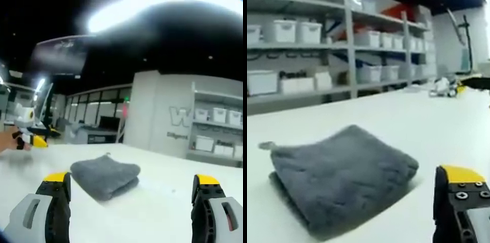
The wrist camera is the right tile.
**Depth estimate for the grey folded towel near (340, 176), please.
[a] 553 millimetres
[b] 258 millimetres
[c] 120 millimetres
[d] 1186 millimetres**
b

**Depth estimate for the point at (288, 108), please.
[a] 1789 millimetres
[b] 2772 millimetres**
b

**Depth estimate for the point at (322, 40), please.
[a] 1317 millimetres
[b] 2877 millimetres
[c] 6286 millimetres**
b

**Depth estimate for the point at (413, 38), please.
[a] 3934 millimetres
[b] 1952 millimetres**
a

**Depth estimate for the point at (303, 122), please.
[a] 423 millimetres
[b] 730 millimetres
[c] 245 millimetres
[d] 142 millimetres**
b

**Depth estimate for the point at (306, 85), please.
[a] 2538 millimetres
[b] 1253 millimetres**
a

